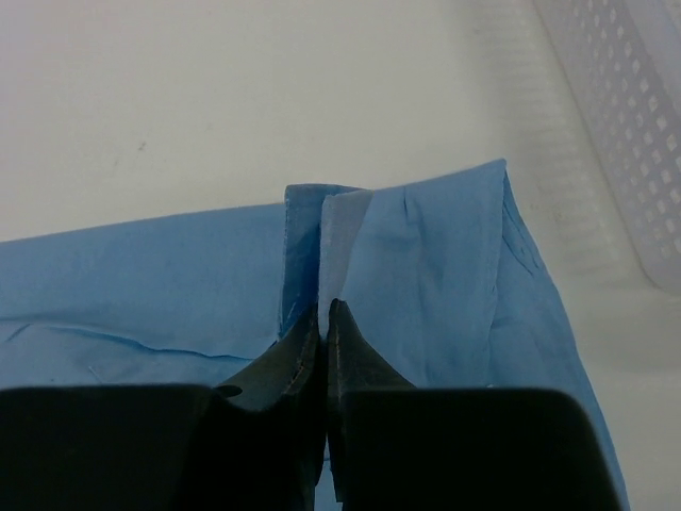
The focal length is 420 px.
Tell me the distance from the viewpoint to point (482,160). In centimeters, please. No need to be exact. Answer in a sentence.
Measured from the camera, point (482,160) is 27 cm away.
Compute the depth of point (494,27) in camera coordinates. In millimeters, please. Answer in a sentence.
The distance from the camera to point (494,27) is 301 mm.
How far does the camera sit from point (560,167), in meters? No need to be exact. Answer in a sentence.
In this image, the depth of point (560,167) is roughly 0.27 m.
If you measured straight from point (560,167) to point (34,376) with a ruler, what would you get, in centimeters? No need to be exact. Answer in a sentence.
From point (560,167) to point (34,376) it is 33 cm.
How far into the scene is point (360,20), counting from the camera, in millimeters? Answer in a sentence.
Point (360,20) sits 302 mm from the camera.
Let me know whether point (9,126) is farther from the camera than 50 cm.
nope
